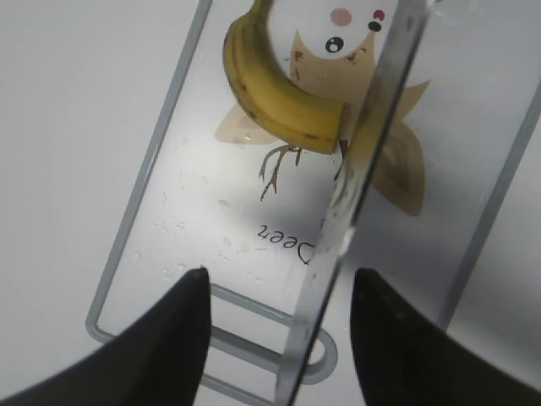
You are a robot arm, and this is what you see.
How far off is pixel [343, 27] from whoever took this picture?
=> roughly 26.2 centimetres
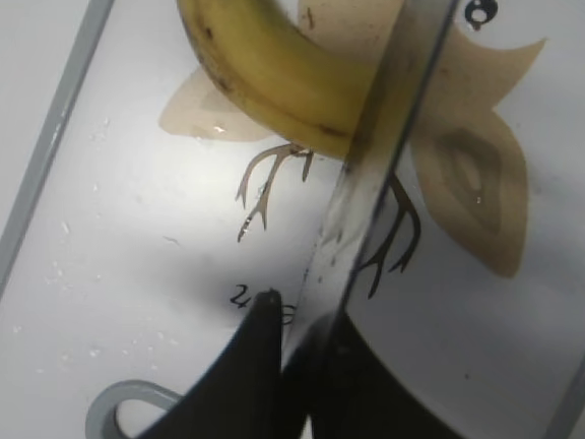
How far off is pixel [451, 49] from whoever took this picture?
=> roughly 17.5 centimetres
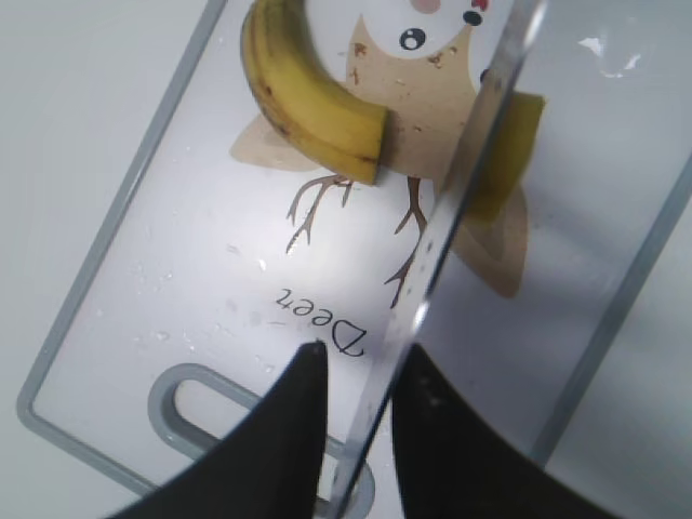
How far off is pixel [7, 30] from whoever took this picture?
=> roughly 25.6 centimetres
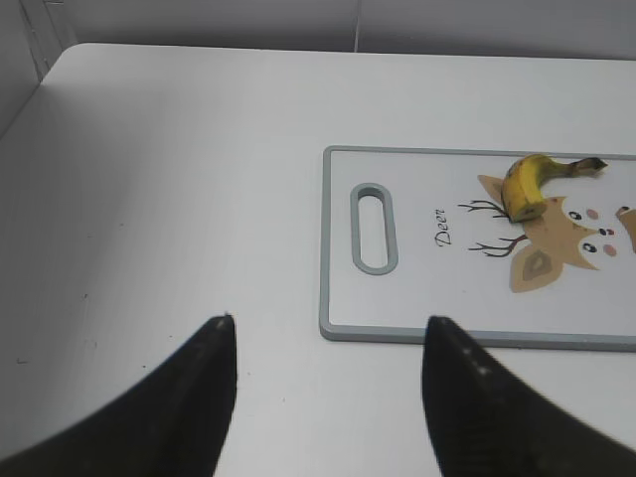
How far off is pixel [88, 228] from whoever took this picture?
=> roughly 45.6 centimetres
